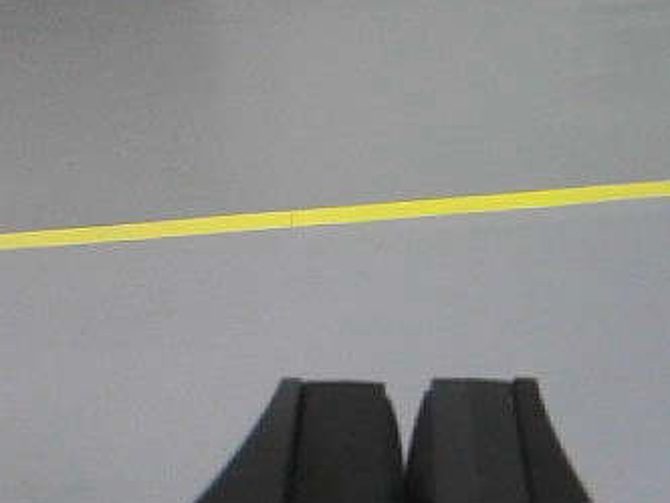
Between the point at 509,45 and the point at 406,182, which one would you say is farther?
the point at 509,45

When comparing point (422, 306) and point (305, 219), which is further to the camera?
point (305, 219)

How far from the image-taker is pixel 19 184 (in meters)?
2.000

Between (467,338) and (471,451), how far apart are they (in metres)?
1.393

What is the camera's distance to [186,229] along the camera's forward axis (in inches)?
71.42

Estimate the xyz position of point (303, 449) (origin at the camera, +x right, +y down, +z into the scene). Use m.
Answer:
(-0.004, 0.023, 0.118)

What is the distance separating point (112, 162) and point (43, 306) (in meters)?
0.462

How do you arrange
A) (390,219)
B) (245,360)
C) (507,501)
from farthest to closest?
(390,219) > (245,360) > (507,501)

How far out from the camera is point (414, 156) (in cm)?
194.5

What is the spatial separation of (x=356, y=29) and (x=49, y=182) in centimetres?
89.0

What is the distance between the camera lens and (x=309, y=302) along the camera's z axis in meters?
1.600

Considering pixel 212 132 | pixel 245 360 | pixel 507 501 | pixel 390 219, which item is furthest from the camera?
pixel 212 132

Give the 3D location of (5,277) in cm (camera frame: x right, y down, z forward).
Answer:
(-55.1, 4.2, 174.0)

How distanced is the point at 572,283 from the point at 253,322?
1.657ft

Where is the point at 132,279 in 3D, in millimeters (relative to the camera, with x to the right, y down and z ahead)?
(-334, 46, 1697)

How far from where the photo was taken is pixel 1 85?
2401 millimetres

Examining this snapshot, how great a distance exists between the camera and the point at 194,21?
2626mm

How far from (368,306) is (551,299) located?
28.7 cm

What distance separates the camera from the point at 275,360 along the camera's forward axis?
1489mm

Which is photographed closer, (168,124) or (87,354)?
(87,354)

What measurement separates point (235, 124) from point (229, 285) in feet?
1.886

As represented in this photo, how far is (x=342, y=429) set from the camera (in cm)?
12.5

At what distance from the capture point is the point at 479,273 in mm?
1616
